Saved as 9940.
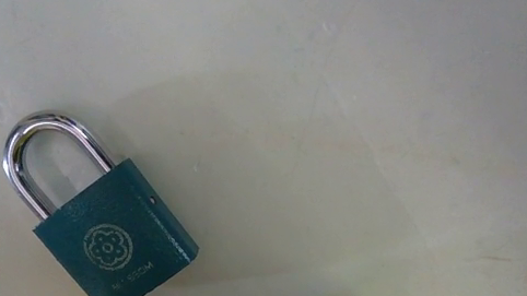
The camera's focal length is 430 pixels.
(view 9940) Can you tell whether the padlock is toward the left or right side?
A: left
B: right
A: left
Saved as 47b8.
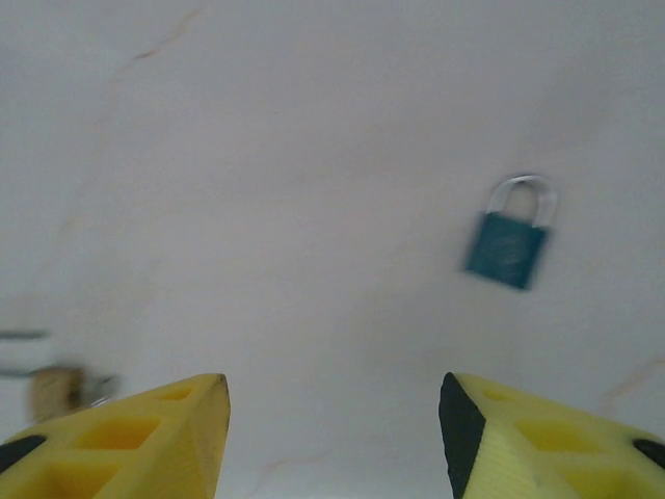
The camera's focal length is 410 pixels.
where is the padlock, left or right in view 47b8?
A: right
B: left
A: right
